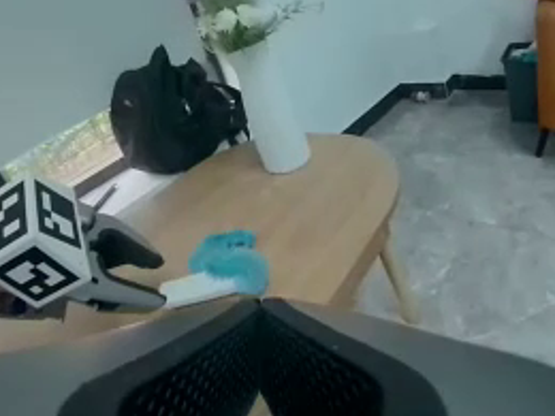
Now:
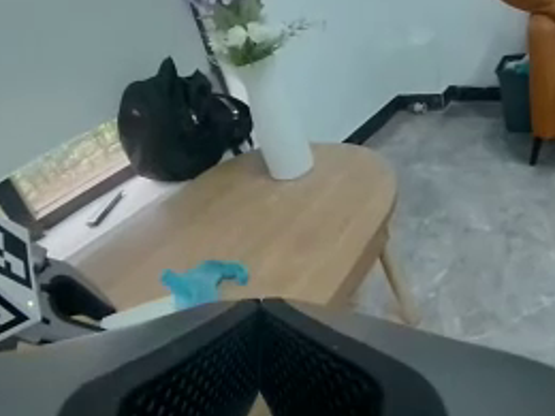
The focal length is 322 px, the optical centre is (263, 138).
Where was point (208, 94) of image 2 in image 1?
[202, 83]
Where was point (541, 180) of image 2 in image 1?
[547, 172]
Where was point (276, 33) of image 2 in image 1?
[268, 16]
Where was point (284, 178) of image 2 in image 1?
[280, 171]
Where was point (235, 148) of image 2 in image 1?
[231, 139]
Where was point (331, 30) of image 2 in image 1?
[332, 17]
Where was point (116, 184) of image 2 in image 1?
[109, 177]
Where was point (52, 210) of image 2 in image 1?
hidden
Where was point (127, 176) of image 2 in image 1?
[120, 168]
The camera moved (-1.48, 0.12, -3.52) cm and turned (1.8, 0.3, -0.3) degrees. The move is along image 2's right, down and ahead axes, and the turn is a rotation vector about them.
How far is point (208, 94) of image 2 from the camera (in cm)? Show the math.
Same point in image 1: (202, 83)
Lens distortion: small
With the camera's turn undone = (202, 83) rotated by (-1.8, -0.3, 0.3) degrees = (201, 93)
Parallax in x = 201 - 208 = -7 px, too small to triangulate
Depth ≈ 97.9 cm
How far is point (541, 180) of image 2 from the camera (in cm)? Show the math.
Same point in image 1: (547, 172)
Lens distortion: too large to triangulate
Depth ≈ 92.3 cm
